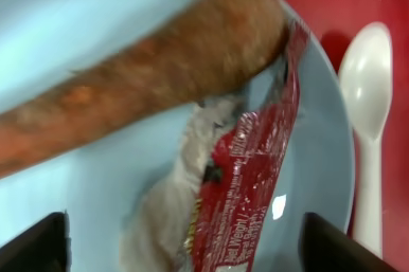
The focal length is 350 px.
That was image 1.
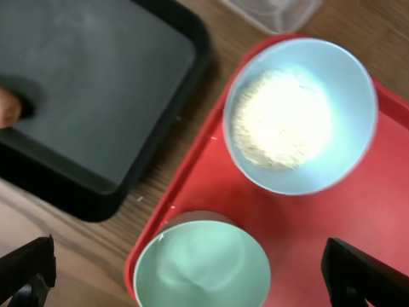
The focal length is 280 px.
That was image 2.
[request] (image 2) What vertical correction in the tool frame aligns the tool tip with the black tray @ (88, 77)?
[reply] Up by 27 mm
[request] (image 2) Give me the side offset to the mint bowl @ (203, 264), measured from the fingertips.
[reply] Right by 14 mm
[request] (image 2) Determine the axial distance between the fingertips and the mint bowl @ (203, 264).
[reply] 136 mm
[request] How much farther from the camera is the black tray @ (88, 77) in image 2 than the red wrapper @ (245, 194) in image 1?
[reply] 124 mm
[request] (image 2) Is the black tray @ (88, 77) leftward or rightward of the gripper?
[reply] Left
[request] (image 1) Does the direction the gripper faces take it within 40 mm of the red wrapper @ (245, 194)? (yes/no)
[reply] Yes
